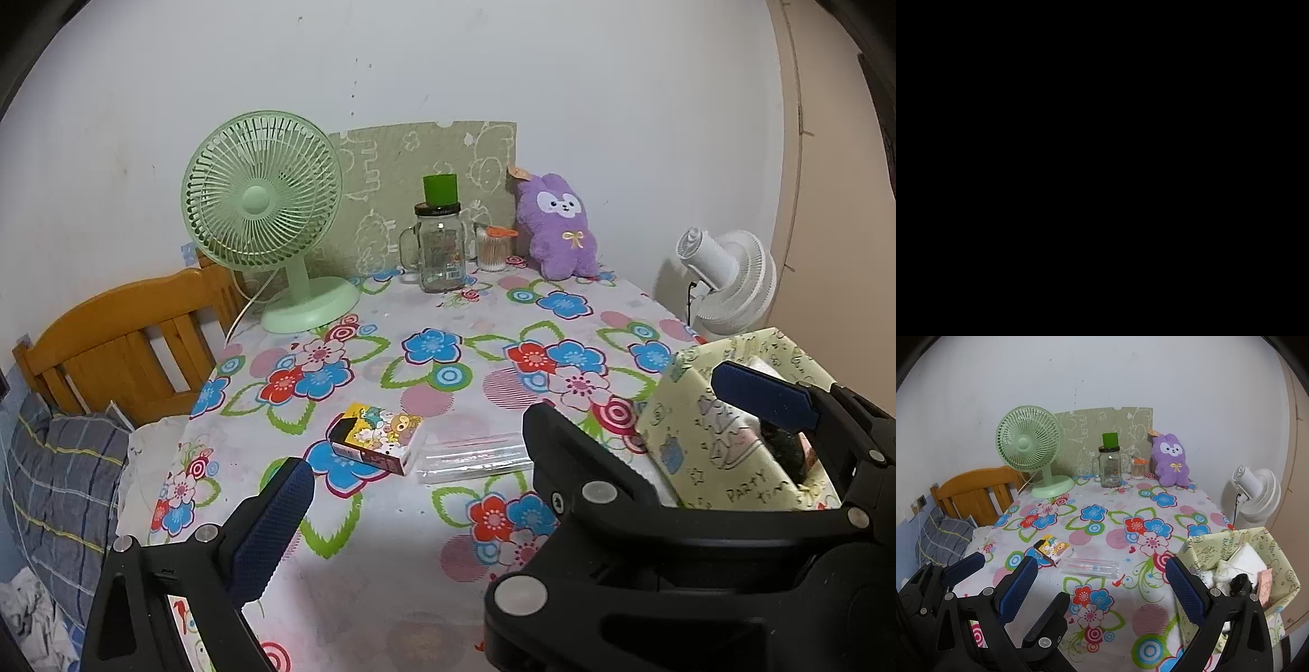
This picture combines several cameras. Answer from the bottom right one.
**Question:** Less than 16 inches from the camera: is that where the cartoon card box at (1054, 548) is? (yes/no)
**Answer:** Yes.

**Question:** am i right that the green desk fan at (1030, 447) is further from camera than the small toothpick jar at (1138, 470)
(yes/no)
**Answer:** No.

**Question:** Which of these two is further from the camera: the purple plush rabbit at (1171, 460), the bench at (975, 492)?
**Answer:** The bench.

